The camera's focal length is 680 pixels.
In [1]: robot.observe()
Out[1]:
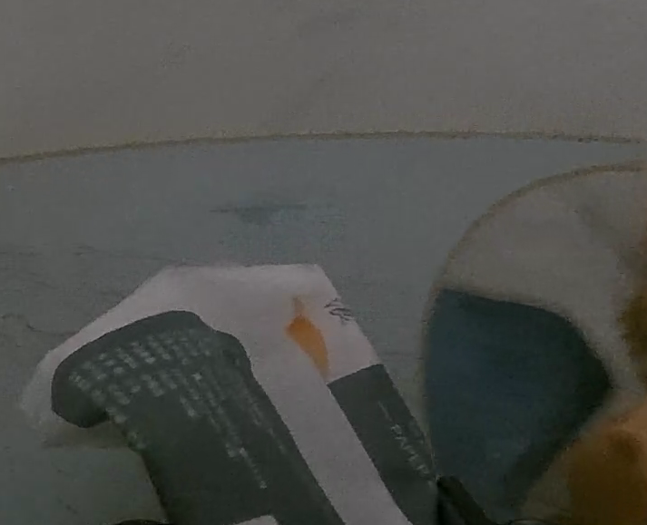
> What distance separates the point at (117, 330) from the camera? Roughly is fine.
The depth at the point at (117, 330) is 117 mm.
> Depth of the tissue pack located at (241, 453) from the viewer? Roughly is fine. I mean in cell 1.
Along the camera's viewing axis, the tissue pack located at (241, 453) is 101 mm out.
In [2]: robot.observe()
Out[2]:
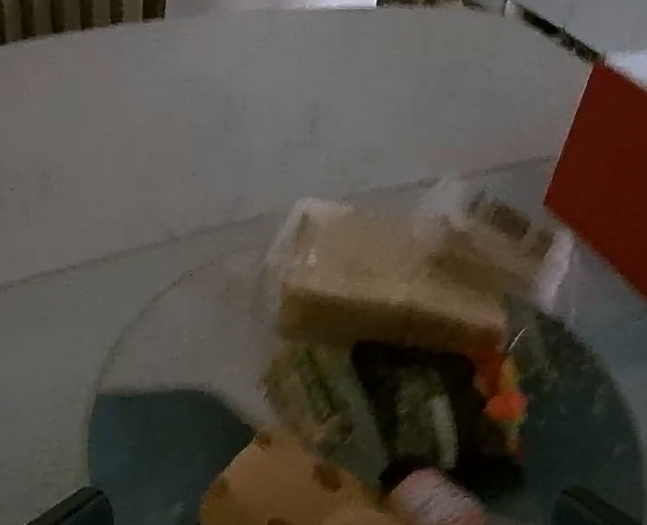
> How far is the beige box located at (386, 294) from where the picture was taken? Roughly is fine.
The distance between the camera and the beige box located at (386, 294) comes out to 292 mm.
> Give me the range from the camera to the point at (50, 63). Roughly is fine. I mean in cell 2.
From the lens, the point at (50, 63) is about 495 mm away.
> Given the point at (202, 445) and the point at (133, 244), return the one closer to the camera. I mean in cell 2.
Comparing how far the point at (202, 445) and the point at (133, 244) are from the camera, the nearer is the point at (202, 445).
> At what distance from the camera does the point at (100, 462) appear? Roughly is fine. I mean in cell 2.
Along the camera's viewing axis, the point at (100, 462) is 247 mm out.
